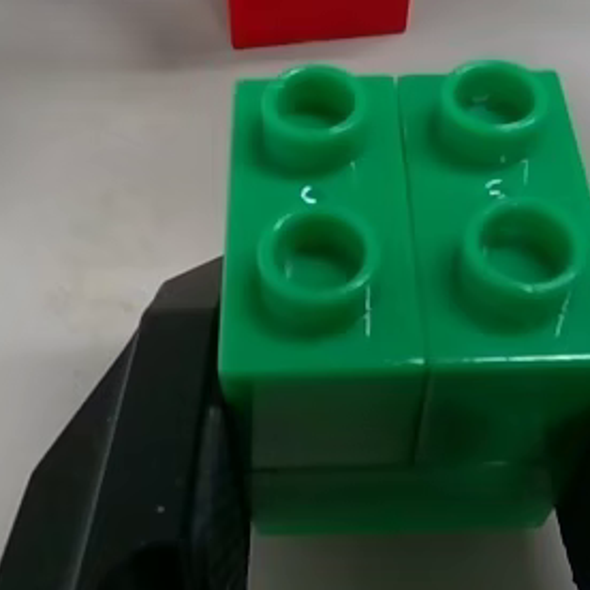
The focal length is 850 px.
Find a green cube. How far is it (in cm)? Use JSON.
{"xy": [319, 338], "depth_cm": 6.8}
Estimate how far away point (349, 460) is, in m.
0.078
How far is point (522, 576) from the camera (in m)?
0.084
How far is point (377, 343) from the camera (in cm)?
6.8
